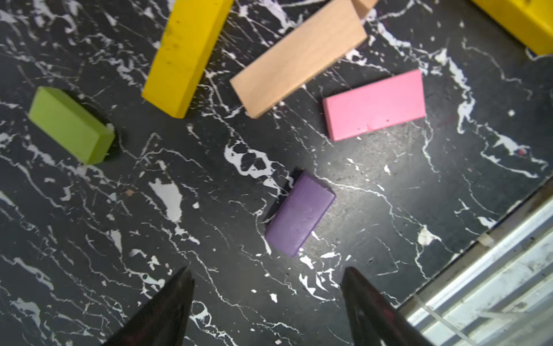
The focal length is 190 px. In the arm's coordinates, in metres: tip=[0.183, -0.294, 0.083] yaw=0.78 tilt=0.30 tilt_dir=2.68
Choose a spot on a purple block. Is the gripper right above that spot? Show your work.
Purple block: pixel (299, 214)
Going straight down, the gripper lands at: (278, 222)
Offset right in the image ≈ 0.016 m
Offset up in the image ≈ 0.008 m
Image right, in the arm's axes = (cos(yaw), sin(yaw)) = (cos(0.78), sin(0.78)) = (0.711, 0.703)
Image up, in the arm's axes = (-sin(yaw), cos(yaw)) = (-0.703, 0.711)
Move = offset right × image right + offset up × image up = 0.016 × (0.711, 0.703) + 0.008 × (-0.703, 0.711) = (0.006, 0.017) m
New position = tip + move = (0.183, -0.294) + (0.006, 0.017) = (0.189, -0.277) m
Length of the move = √(0.006² + 0.017²) = 0.018 m
Lined up (within 0.02 m)? 0.018 < 0.02, so yes
